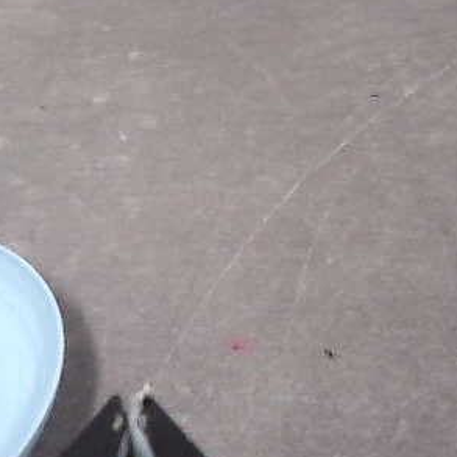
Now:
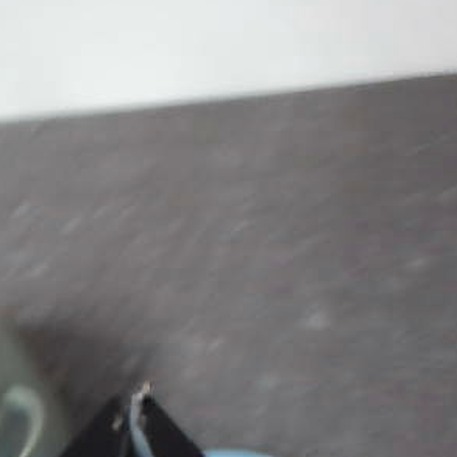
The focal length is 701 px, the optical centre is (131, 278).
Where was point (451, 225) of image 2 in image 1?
[135, 73]
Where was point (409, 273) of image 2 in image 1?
[92, 106]
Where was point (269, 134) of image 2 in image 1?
out of view
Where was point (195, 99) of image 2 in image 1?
out of view
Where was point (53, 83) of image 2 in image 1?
out of view
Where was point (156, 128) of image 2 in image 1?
out of view
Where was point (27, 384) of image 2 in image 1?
out of view
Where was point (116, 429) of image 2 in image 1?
on the gripper
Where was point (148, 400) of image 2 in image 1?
on the gripper
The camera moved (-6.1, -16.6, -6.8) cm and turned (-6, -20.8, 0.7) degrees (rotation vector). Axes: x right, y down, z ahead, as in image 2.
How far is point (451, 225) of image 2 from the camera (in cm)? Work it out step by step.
Match in image 1: (135, 73)
Lens distortion: small
With the camera's turn undone = (135, 73) rotated by (6, 20.8, -0.7) degrees = (404, -30)
Disparity in y = -30 - 225 = -255 px
Pixels from centre = -30 - 278 = -308 px
Depth = (focal length * move down - pixels from centre * move ahead) / disparity = (701 * (-16.6) - (-308) * (-6.8)) / (-255) = (-11636.6 - 2094.4) / (-255) = -13731 / (-255) = 53.8 cm
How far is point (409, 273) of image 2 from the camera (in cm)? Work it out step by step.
Match in image 1: (92, 106)
Lens distortion: small
With the camera's turn undone = (92, 106) rotated by (6, 20.8, -0.7) degrees = (354, 14)
Disparity in y = 14 - 273 = -259 px
Pixels from centre = 14 - 278 = -264 px
Depth = (focal length * move down - pixels from centre * move ahead) / disparity = (701 * (-16.6) - (-264) * (-6.8)) / (-259) = (-11636.6 - 1795.2) / (-259) = -13431.8 / (-259) = 51.9 cm
